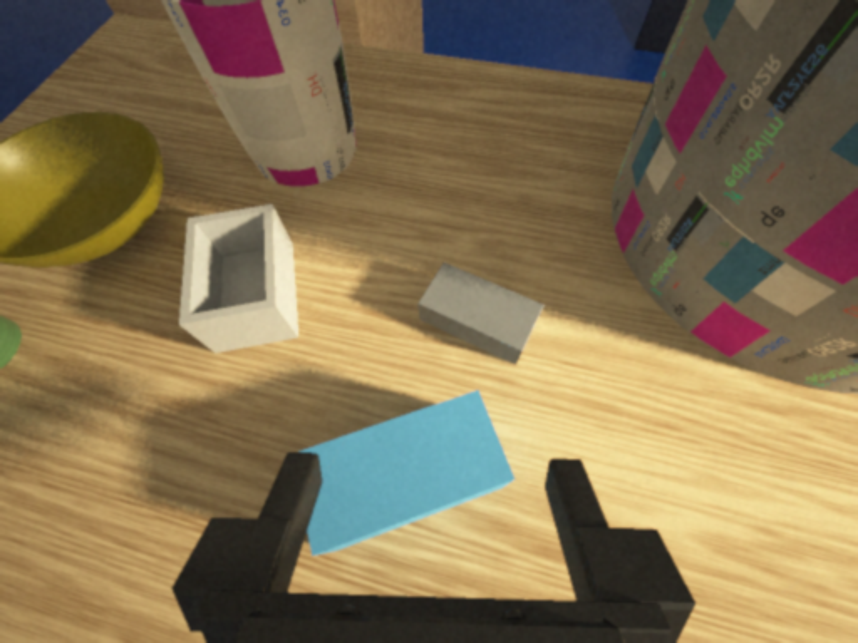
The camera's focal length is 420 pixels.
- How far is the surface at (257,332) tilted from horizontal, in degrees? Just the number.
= 90
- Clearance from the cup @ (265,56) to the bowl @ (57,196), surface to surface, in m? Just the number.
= 0.05
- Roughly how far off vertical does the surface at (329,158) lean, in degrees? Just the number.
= 6
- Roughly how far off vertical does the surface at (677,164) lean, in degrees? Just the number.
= 3
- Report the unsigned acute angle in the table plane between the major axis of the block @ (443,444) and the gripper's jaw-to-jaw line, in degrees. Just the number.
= 20
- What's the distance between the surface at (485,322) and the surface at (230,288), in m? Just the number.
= 0.17
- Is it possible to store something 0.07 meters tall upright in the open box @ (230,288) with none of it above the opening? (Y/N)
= N
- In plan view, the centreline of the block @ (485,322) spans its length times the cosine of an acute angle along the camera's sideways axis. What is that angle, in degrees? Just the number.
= 28
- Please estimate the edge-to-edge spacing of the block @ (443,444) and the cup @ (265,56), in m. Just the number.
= 0.20
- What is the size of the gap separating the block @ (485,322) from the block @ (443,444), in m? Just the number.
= 0.04
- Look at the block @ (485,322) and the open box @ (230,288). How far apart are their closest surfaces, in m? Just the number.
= 0.08
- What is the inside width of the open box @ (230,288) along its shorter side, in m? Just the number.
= 0.04
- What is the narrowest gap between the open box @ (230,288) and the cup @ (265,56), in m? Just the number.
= 0.05
